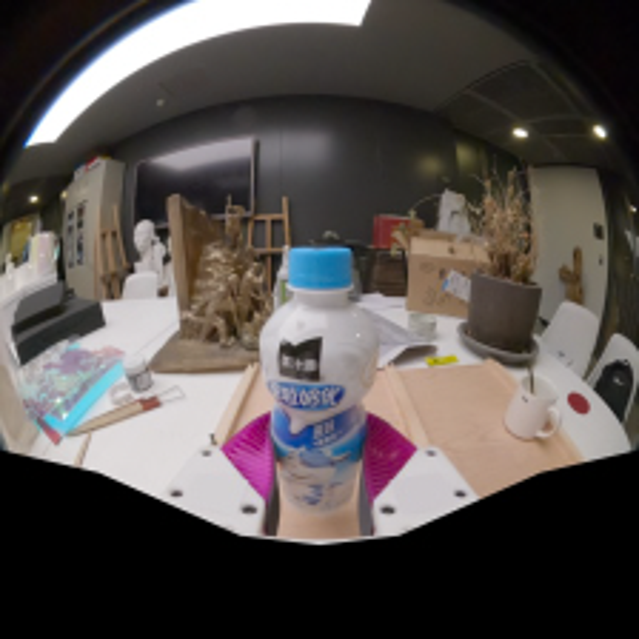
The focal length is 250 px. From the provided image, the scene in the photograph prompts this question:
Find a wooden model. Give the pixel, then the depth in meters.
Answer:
[206, 300], 0.544 meters

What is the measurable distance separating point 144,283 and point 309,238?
1625 mm

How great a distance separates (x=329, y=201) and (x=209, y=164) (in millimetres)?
1346

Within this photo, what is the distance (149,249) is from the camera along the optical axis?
201.1 cm

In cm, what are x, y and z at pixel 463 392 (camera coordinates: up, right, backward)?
(-14.3, 27.4, -40.8)

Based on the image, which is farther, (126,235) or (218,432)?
(126,235)

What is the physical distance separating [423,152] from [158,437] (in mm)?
3167

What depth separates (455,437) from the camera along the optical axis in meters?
0.302

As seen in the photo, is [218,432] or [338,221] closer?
[218,432]

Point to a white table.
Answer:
(172, 457)

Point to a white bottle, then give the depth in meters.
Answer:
(318, 386), 0.093 meters

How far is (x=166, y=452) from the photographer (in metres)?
0.263

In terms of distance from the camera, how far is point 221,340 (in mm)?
525

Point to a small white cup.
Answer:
(529,412)

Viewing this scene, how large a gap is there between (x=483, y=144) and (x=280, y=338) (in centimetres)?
412.7

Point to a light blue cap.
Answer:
[320, 269]

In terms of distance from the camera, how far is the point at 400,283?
3.845ft

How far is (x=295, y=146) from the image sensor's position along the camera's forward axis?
2130mm

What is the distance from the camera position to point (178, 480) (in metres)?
0.068

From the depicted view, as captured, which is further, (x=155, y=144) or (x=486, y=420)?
(x=155, y=144)

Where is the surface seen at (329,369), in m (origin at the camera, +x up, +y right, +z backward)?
(-0.019, 0.003, -0.091)

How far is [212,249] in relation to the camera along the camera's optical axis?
651 mm
